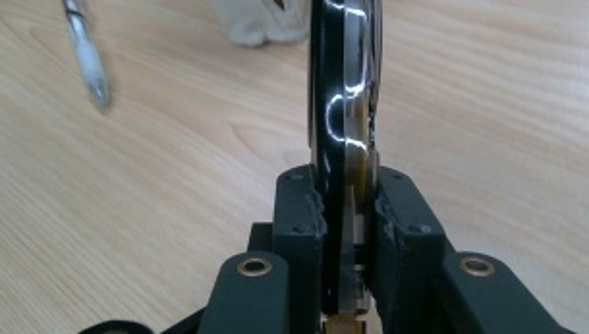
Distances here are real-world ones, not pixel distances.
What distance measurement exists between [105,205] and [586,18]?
23.5cm

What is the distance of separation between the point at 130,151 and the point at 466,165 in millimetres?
149

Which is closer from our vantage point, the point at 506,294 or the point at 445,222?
the point at 506,294

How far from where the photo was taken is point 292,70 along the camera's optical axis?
0.211 metres

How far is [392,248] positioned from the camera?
0.251 feet

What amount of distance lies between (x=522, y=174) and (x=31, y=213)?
0.205m

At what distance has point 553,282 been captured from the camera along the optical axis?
0.128 meters

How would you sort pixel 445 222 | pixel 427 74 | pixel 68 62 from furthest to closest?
pixel 68 62 > pixel 427 74 > pixel 445 222

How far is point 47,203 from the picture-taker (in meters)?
0.191

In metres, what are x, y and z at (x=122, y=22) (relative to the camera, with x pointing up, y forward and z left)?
(0.091, 0.268, 0.108)

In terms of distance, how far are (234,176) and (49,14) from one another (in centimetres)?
21.3

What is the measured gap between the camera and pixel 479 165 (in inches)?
6.23

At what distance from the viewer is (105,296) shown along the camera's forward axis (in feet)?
0.518

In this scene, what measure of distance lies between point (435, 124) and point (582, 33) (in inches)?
3.36

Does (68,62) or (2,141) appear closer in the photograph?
(2,141)

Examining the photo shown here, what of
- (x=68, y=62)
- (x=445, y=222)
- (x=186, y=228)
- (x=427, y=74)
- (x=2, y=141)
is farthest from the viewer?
(x=68, y=62)

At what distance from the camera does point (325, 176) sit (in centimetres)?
8.8

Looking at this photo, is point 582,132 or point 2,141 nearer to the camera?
point 582,132

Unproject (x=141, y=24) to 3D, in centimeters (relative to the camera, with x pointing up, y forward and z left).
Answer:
(8.8, 26.3, 9.4)

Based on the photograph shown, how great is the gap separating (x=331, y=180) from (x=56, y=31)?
265 mm

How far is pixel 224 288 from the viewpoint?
65 mm

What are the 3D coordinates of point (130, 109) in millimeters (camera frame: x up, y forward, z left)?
(30, 218, 84)

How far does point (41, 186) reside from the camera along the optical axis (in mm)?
198
